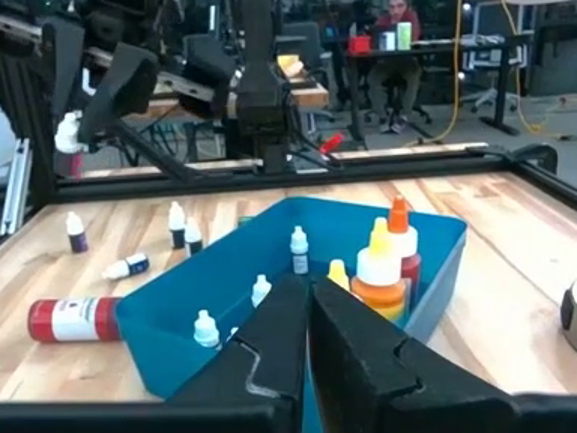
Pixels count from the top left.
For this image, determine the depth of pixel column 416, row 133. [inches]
Around 143.6 in
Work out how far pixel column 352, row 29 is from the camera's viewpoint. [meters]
Around 3.684 m
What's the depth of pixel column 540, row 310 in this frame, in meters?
Around 0.417 m
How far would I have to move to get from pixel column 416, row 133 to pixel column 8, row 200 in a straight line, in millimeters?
Around 3307 mm
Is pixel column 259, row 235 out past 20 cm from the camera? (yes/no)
Yes
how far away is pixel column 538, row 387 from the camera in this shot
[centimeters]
Around 33.4 cm
